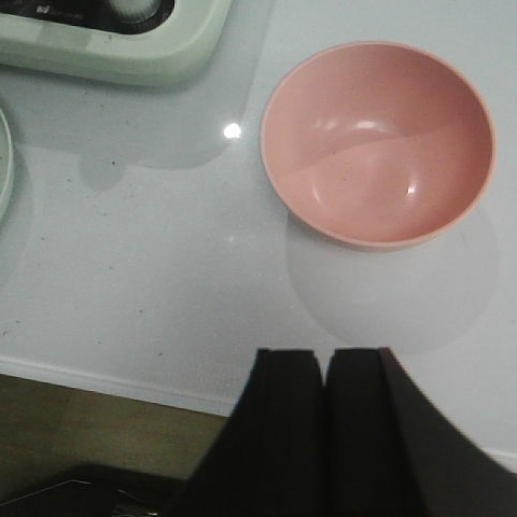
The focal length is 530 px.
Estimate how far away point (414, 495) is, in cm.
6.7
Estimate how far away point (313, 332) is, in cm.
32.4
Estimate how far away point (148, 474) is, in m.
0.990
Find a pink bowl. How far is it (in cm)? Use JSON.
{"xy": [376, 134], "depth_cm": 35.9}
